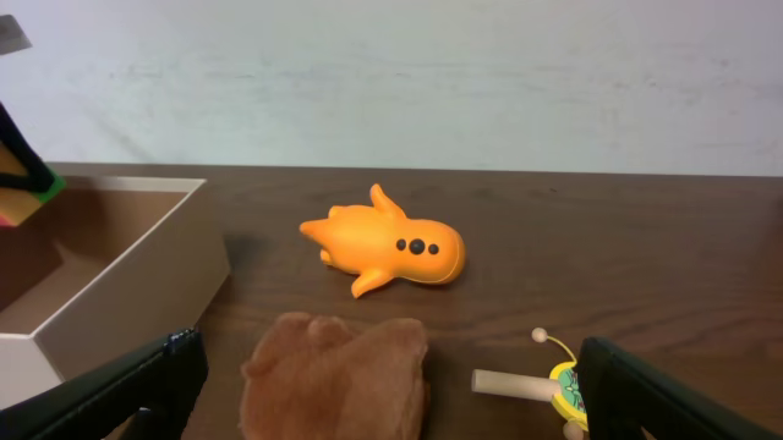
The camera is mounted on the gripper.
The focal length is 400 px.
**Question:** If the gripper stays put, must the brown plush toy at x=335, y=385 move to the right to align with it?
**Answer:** yes

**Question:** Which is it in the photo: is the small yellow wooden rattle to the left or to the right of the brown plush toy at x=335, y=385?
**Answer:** right

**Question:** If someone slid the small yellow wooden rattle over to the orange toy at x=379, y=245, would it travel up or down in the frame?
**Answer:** up

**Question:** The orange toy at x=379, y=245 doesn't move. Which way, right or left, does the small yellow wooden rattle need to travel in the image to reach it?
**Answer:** left

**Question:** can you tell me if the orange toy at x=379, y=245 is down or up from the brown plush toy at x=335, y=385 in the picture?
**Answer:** up

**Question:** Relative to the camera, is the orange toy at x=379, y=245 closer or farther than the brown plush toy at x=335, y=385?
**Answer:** farther

